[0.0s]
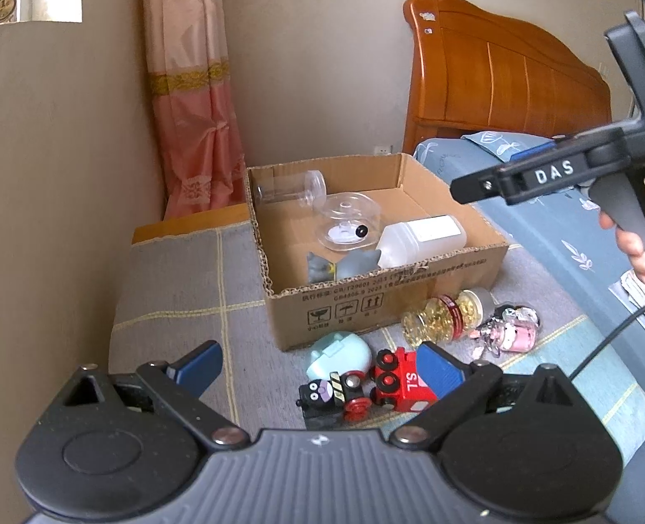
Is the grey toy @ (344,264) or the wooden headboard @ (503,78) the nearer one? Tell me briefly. Looks like the grey toy.
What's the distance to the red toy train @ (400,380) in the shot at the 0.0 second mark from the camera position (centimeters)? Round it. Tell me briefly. Roughly 23 cm.
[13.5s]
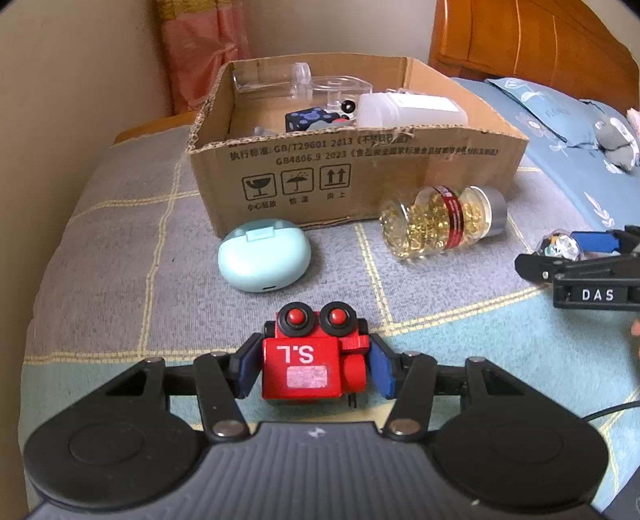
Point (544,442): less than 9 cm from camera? yes
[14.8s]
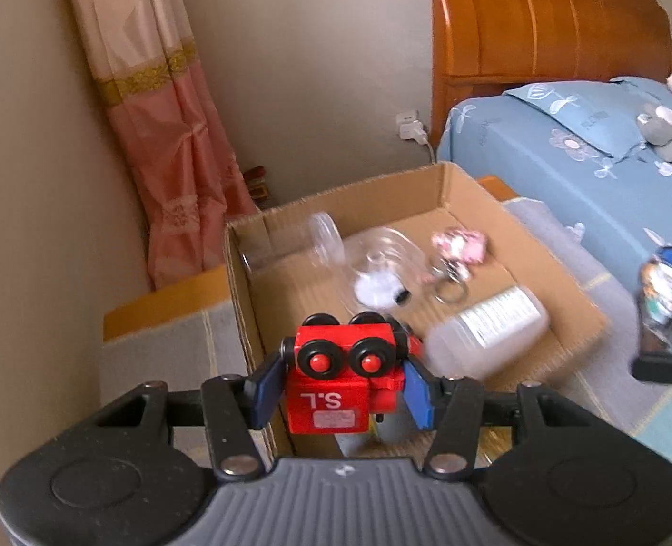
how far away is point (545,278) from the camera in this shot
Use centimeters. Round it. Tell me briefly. The depth is 26 cm.
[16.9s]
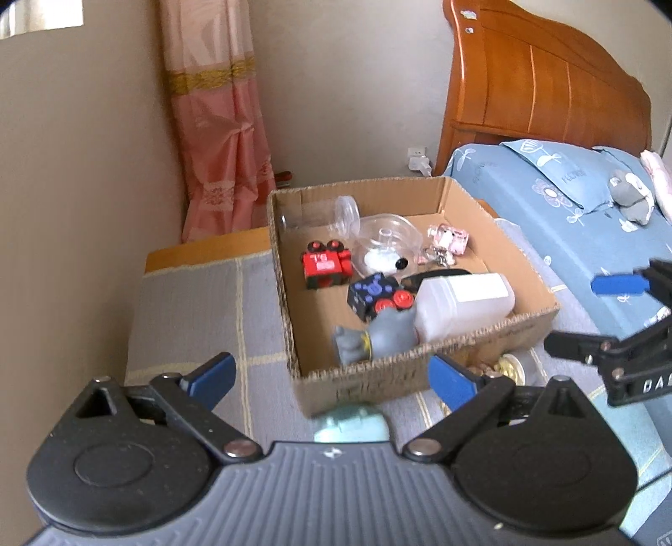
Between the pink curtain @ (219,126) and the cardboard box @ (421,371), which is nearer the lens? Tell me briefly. Going with the cardboard box.
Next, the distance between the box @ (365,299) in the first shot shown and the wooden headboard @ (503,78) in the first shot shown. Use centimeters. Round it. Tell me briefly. Roughly 134 cm.
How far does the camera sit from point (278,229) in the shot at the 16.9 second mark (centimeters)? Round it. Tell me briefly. 35 cm or so.
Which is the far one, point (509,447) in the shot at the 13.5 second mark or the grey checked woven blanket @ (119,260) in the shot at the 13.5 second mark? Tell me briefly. the grey checked woven blanket @ (119,260) in the shot at the 13.5 second mark
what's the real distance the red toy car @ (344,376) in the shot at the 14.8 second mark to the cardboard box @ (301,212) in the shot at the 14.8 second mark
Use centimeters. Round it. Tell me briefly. About 24 cm, straight-line.
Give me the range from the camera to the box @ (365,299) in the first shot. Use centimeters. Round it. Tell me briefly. Around 26 cm.
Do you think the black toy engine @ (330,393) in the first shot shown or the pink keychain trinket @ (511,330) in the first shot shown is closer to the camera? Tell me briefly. It's the black toy engine.
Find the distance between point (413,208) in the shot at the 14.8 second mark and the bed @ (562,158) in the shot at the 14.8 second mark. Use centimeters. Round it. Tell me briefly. My estimate is 58 cm.
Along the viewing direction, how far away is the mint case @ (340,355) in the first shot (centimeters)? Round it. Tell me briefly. Somewhere near 25 cm.
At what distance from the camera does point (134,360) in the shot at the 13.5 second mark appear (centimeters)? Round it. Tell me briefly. That's 15 cm.
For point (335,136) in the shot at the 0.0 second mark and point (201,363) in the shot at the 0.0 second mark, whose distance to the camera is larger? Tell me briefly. Point (335,136) in the shot at the 0.0 second mark.
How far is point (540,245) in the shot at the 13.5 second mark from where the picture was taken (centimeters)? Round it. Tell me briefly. Maybe 21 cm.
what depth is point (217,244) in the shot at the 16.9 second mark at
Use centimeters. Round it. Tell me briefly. The depth is 40 cm.
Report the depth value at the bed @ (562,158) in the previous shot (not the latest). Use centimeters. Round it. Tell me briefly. Around 69 cm.
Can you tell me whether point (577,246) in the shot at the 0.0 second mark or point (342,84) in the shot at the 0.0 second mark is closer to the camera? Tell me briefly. Point (577,246) in the shot at the 0.0 second mark.
